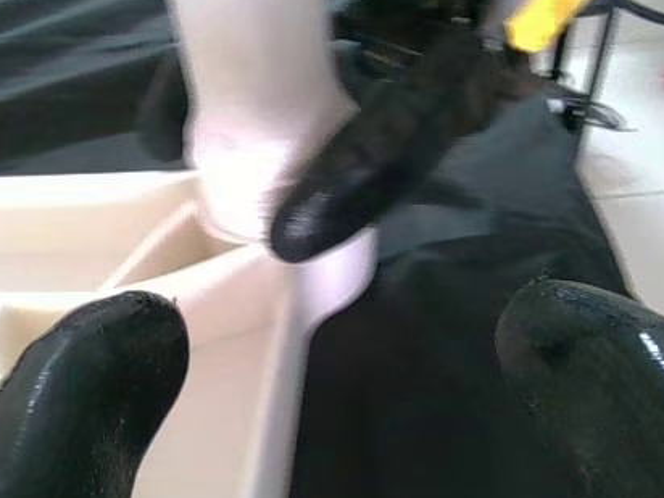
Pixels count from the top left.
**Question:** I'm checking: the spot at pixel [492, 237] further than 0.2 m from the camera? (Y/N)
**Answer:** Y

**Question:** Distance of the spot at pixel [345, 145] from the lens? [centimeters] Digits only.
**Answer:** 15.8

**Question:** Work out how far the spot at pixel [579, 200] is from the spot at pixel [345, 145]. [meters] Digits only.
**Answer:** 0.198

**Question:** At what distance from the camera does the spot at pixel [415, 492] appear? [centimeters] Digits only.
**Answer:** 21.7

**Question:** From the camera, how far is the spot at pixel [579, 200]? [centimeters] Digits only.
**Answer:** 32.1

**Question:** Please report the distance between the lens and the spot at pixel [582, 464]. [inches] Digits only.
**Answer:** 3.2

